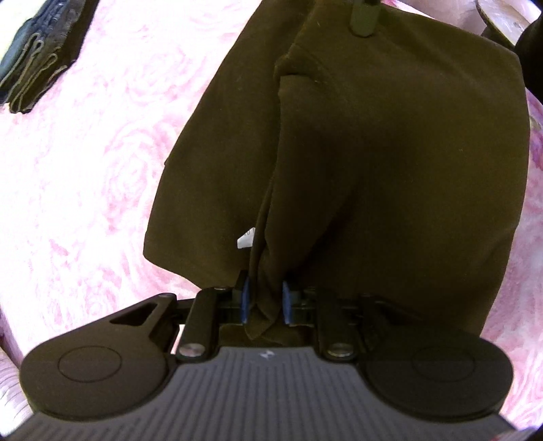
1. i need the depth for the point at (407,201)
0.133 meters
2. Is the point at (120,303) nearer the camera than the point at (207,231) is? (yes/no)
no
3. please estimate depth for the point at (429,117)
0.125 meters
4. Report the depth value at the point at (240,237).
0.162 meters
